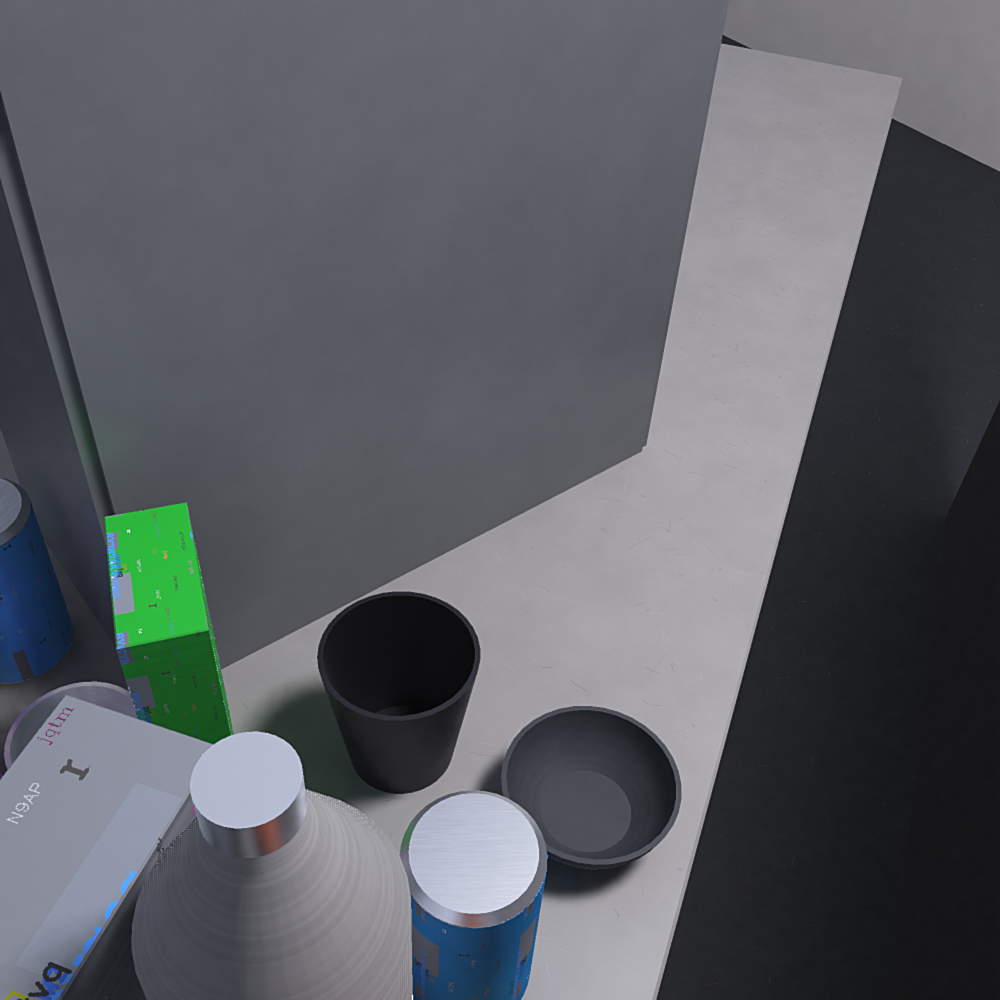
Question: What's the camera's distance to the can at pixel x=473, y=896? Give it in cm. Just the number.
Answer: 48

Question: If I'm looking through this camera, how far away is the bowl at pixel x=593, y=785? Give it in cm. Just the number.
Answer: 66

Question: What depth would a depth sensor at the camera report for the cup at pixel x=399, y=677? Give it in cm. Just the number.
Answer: 68

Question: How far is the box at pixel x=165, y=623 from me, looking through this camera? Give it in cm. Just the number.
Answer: 51

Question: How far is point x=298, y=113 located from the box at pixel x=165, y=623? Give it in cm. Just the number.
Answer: 24

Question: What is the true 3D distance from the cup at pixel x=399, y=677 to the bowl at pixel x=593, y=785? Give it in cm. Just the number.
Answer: 13

